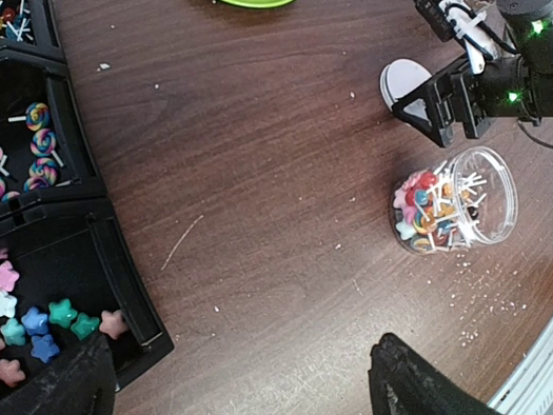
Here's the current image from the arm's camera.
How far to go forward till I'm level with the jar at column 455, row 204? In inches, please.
6.2
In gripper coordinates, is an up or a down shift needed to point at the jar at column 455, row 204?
down
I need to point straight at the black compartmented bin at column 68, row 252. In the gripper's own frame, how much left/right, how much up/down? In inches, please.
5.4 to the left / 2.9 down
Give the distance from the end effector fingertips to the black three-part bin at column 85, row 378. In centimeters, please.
4.4
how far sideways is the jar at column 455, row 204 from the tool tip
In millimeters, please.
172 to the right
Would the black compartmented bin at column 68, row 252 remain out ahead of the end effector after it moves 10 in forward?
No
